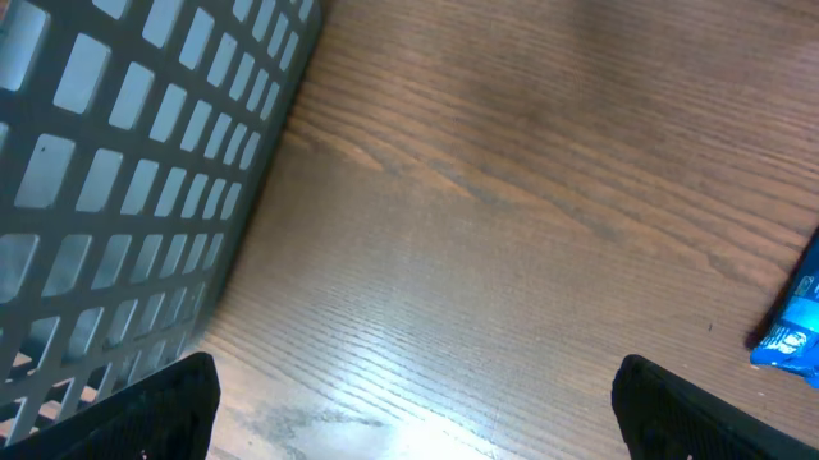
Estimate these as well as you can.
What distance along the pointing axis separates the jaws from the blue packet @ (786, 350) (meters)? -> That'd be 0.135 m.
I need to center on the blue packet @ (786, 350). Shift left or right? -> Should be right.
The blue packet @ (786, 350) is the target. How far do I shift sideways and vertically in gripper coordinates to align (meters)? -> You'd move 0.242 m to the right and 0.114 m down.
